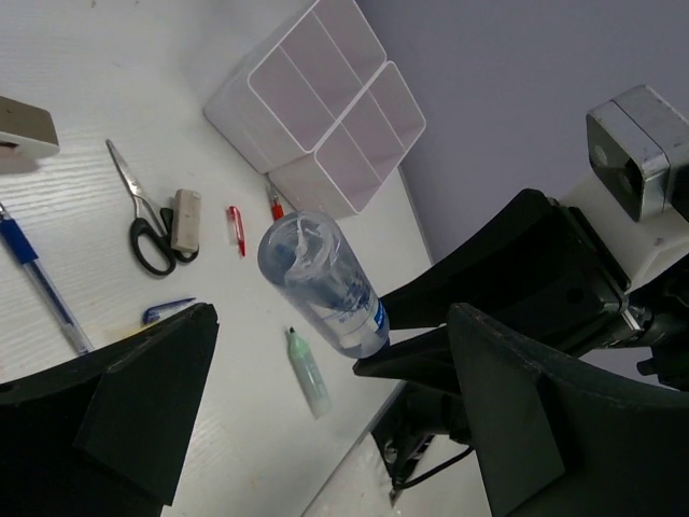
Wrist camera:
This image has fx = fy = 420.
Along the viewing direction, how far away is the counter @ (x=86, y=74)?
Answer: 33.0 cm
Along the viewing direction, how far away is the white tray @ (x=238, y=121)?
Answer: 41.2 cm
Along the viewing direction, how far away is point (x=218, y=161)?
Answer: 42.1 cm
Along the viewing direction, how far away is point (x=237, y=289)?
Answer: 40.9 cm
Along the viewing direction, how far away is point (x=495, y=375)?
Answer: 10.3 cm
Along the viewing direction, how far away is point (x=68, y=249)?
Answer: 29.5 cm
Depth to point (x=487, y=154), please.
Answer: 71.7 cm
